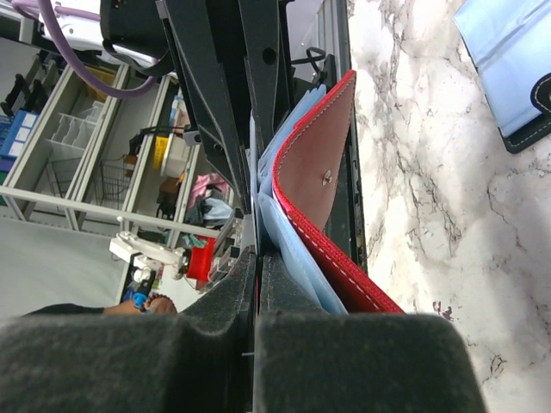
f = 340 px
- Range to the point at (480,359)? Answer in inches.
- Roughly 8.4 inches.
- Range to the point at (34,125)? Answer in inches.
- Roughly 82.7 inches.
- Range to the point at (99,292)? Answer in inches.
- Roughly 93.6 inches.
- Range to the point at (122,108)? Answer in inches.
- Roughly 97.7 inches.
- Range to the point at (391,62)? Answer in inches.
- Roughly 15.5 inches.
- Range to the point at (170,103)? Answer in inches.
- Roughly 102.4 inches.
